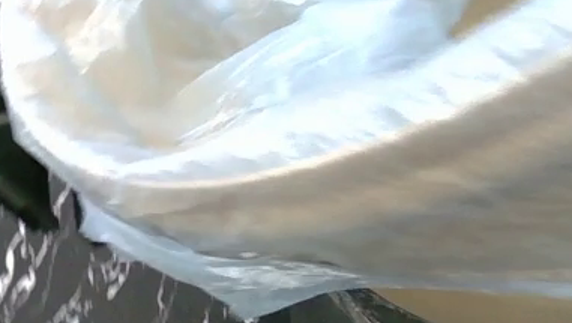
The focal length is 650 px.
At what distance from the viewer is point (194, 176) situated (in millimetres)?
118

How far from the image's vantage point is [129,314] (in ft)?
1.51

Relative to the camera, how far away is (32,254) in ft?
1.85

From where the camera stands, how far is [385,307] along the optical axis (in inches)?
4.42

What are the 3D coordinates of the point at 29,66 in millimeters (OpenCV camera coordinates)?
(-72, -27, 174)

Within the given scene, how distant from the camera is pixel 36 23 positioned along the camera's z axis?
189mm

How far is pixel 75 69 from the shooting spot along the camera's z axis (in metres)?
0.18

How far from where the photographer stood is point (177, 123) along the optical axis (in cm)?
19.1

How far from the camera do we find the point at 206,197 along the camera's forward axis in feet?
0.39

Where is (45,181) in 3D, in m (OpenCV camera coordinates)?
(-0.127, 0.010, 0.331)

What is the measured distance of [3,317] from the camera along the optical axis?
1.799 ft
